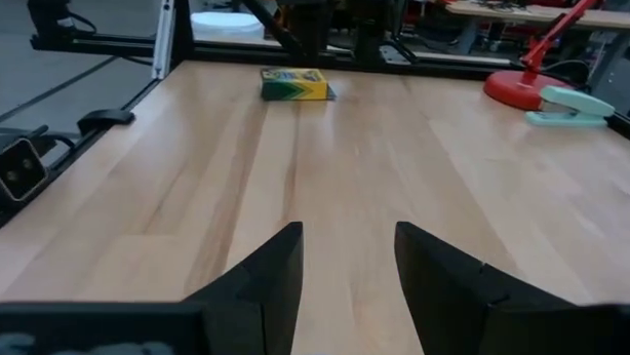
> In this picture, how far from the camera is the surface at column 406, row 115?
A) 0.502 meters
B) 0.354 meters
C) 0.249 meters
A)
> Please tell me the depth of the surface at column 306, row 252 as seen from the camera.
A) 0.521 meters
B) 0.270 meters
B)
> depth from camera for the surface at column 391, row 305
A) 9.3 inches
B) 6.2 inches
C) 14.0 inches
A)
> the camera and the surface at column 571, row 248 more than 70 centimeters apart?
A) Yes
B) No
B)
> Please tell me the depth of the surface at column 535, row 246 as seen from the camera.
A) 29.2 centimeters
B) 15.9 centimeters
A)
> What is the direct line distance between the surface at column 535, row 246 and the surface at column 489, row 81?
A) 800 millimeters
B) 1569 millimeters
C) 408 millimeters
C)
